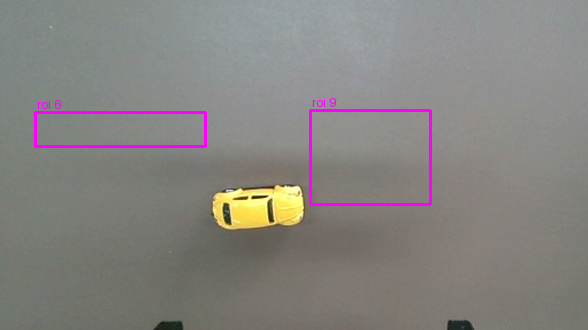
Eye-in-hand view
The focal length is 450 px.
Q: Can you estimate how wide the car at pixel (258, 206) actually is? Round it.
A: ~5 centimeters.
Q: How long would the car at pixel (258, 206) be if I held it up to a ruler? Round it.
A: ~11 centimeters.
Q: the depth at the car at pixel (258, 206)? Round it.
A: ~51 centimeters.
